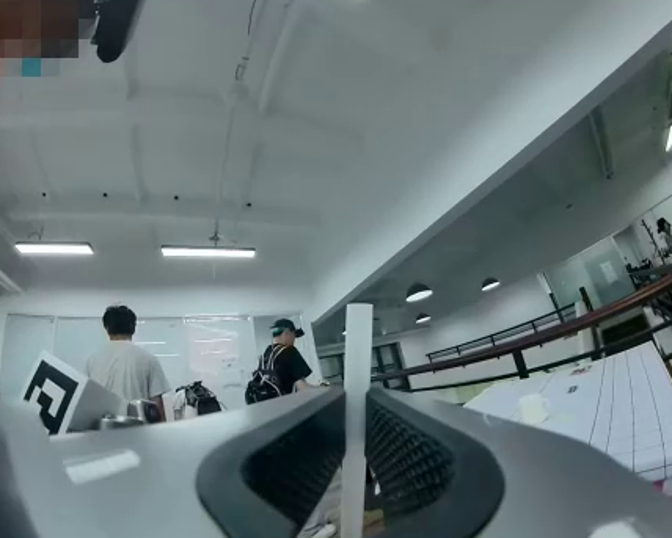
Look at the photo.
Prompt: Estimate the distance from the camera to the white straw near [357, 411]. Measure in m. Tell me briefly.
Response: Depth: 0.10m.

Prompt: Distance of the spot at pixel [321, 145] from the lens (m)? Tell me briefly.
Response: Somewhere near 2.62m.

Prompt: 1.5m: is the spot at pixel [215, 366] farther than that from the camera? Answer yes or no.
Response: yes

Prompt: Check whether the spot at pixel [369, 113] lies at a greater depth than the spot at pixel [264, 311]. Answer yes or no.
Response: no

